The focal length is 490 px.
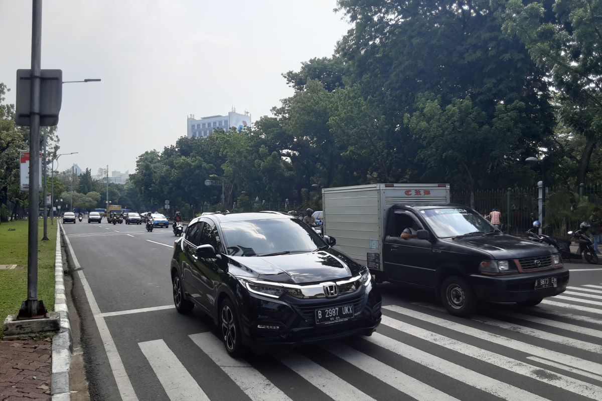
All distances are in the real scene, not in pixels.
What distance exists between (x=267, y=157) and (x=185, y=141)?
38654mm

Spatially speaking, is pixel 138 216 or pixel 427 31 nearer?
pixel 427 31

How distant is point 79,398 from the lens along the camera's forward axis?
15.5 ft

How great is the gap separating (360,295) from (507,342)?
208 centimetres

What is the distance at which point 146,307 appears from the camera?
8859mm

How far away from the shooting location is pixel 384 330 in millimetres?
6770

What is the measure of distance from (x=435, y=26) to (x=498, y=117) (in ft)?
20.1

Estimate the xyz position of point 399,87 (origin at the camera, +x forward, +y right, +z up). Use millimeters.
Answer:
(26672, 5302, 6116)

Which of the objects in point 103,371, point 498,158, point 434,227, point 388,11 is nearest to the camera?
point 103,371

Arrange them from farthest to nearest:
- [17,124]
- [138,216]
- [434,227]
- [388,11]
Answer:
1. [138,216]
2. [388,11]
3. [434,227]
4. [17,124]

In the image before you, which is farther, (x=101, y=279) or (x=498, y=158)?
(x=498, y=158)

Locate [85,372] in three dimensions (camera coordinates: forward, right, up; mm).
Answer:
(5465, -2392, -1903)

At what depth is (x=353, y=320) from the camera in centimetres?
547

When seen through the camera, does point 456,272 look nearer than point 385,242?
Yes

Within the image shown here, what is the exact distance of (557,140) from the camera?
112 feet

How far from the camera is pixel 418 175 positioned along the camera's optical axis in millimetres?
30938

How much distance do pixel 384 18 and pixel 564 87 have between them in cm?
1227

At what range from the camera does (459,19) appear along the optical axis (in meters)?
25.1

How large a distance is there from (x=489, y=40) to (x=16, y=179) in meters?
43.4

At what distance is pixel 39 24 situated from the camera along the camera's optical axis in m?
6.85

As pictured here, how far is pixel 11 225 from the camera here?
1812 inches

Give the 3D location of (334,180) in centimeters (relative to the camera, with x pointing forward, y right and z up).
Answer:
(3988, 274, 164)

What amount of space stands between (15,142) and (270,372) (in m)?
43.8
